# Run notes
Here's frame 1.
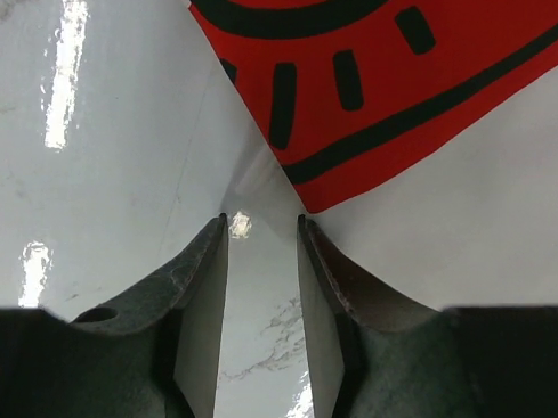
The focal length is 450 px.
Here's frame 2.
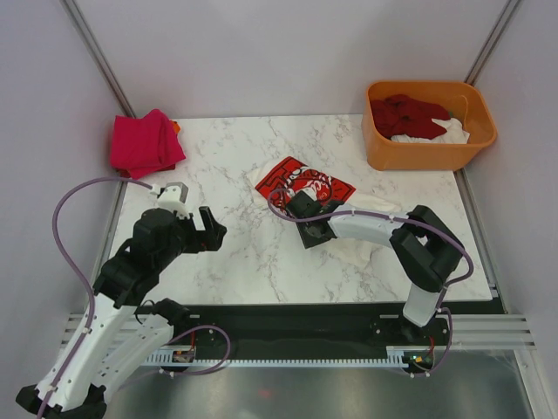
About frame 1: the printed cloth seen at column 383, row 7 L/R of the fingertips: right
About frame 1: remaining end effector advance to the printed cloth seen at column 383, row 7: 21 millimetres
